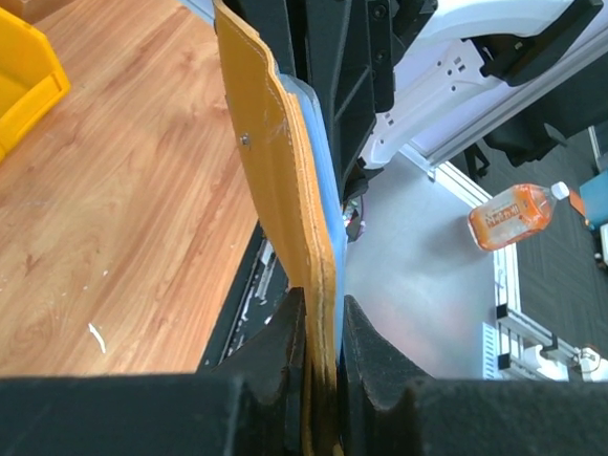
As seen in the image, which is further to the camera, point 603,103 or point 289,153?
point 603,103

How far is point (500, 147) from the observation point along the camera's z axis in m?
2.248

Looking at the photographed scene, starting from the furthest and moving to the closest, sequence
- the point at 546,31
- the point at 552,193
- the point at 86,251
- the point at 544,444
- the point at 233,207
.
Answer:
the point at 552,193
the point at 233,207
the point at 86,251
the point at 546,31
the point at 544,444

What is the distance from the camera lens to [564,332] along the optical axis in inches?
103.39

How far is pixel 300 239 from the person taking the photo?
124mm

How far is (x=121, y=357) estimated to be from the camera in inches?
18.77

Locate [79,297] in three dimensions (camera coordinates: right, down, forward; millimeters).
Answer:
(-234, 72, 480)

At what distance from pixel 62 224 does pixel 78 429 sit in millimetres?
531

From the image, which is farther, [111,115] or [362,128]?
[111,115]

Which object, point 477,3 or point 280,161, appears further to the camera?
point 477,3

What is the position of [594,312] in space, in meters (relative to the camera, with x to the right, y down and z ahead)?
(1.996, 0.582, 2.974)

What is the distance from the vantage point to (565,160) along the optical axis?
154.26 inches

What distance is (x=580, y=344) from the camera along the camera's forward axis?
267.8 centimetres

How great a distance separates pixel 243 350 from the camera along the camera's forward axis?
0.297 feet

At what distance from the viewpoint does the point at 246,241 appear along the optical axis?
62.9 cm

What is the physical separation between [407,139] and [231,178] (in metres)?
0.255

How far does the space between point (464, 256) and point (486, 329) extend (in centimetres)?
15.3

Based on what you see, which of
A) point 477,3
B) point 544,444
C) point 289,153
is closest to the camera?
point 544,444

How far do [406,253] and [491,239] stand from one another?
23.9 cm

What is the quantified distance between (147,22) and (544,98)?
2145 mm

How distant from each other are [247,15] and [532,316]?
108.61 inches

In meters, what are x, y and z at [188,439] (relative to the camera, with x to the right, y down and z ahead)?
(-0.009, 0.017, 0.036)

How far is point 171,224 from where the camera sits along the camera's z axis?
57.6 centimetres
